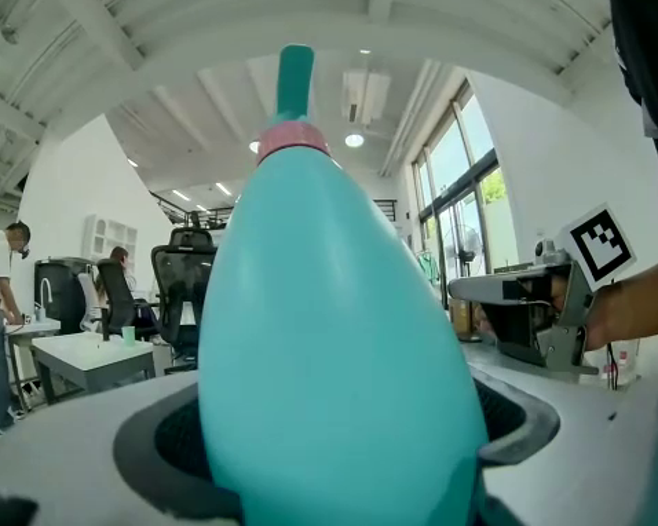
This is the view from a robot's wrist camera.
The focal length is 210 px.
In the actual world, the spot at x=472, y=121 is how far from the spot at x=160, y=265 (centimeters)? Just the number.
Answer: 489
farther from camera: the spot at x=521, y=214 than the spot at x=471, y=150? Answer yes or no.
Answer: No
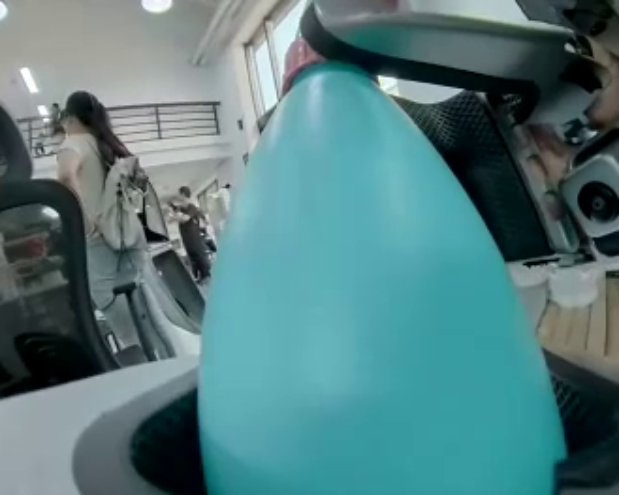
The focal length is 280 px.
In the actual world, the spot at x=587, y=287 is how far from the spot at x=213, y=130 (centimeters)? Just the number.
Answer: 643
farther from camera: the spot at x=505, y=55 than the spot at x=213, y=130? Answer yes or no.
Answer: No
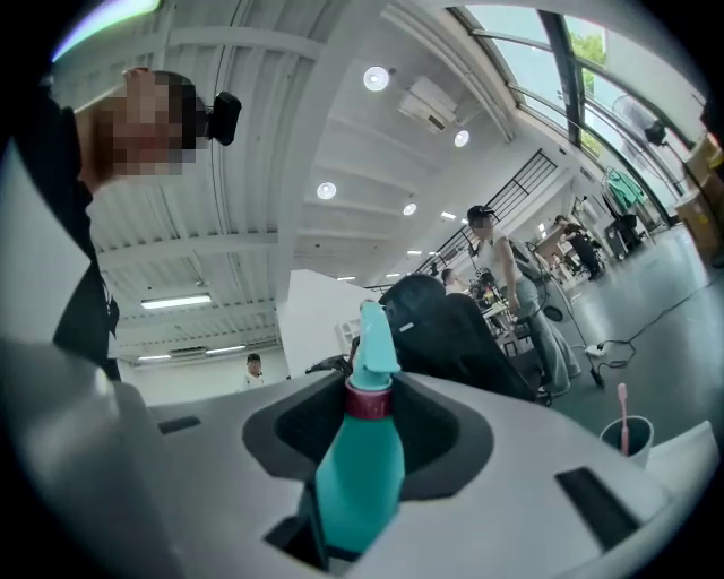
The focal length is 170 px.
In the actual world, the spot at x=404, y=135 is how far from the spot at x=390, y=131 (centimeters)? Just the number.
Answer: 40
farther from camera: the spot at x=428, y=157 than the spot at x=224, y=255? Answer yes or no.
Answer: Yes
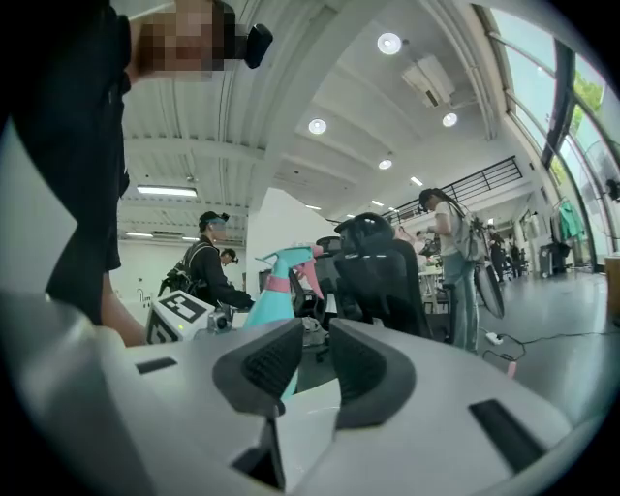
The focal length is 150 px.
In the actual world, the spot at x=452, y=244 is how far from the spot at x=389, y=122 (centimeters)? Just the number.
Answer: 471
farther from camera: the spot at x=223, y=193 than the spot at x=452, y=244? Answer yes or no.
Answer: Yes
